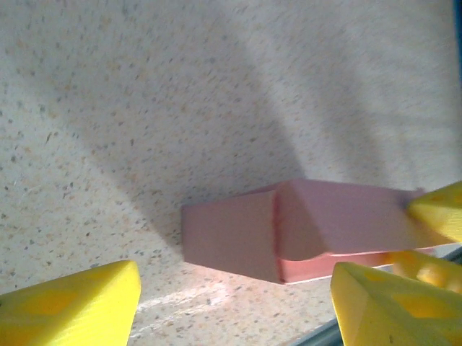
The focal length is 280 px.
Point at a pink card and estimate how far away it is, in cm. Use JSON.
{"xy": [284, 232], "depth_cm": 12.3}
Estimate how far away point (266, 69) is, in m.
0.27
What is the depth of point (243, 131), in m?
0.24
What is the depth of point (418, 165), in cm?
42.7
